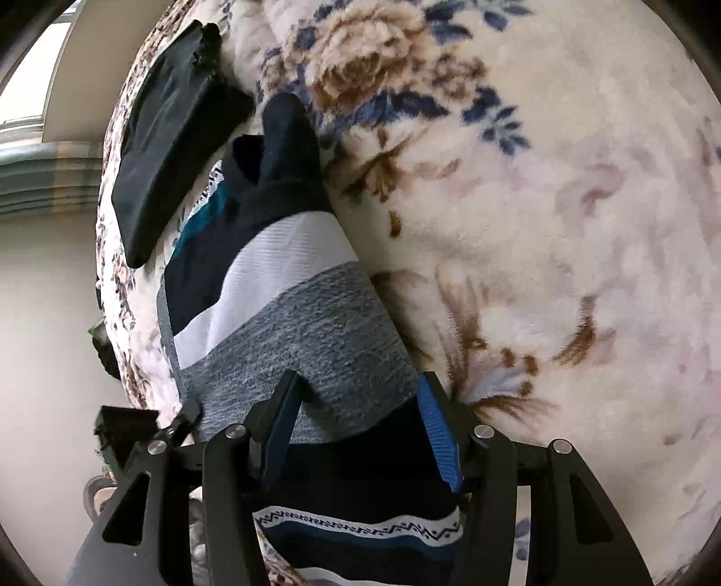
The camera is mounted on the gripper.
**Question:** Find which of the point at (x=478, y=93) and the folded black garment lies farther from the camera.
**Answer:** the folded black garment

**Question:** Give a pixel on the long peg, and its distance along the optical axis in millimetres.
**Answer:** I can't tell, because I don't see any long peg.

**Question:** Where in the image do you see the cream fleece blanket, and how far from the camera (in millimetres)?
**Answer:** (x=563, y=203), 98 millimeters

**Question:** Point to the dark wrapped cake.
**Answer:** The camera can't see the dark wrapped cake from here.

**Question:** Distance, the point at (x=509, y=294) to the point at (x=278, y=231)?
**Answer:** 116 millimeters

